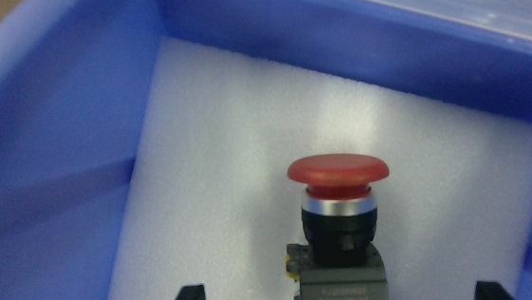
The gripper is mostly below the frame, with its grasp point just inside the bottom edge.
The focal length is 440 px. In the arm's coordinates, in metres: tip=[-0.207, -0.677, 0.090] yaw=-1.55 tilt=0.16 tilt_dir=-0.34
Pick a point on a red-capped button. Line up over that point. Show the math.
Red-capped button: pixel (336, 178)
Where the gripper would land: (328, 268)
Error right in the picture ~ 0.005 m
Error up in the picture ~ 0.040 m
Picture right, in the arm's axes = (cos(yaw), sin(yaw)) = (cos(-1.55), sin(-1.55)) = (0.021, -1.000)
Picture up, in the arm's axes = (-sin(yaw), cos(yaw)) = (1.000, 0.021)
Move = error right * picture right + error up * picture up = 0.005 * (0.021, -1.000) + 0.040 * (1.000, 0.021) = (0.040, -0.004) m
Target = tip + move = (-0.207, -0.677) + (0.040, -0.004) = (-0.167, -0.681) m
Distance to move = sqrt(0.040**2 + (-0.004)**2) = 0.040 m
Lined up before the move (within 0.02 m)? 0.040 >= 0.02, so no
